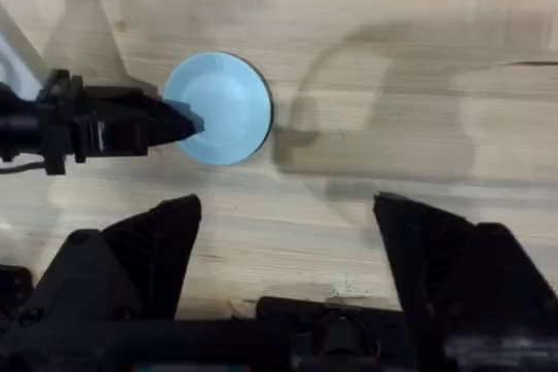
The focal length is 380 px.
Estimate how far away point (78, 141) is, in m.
0.310
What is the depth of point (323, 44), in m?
0.367
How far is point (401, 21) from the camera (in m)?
0.352
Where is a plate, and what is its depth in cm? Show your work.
Position in the image: (216, 91)
Opposite edges: (203, 53), (237, 161)
Size in pixels = sqrt((237 - 203)**2 + (161 - 53)**2) = 113 px
Actual size ~ 11.3 cm
Depth = focal length * actual size / size in pixels = 380 * 11.3 / 113 = 38.0 cm
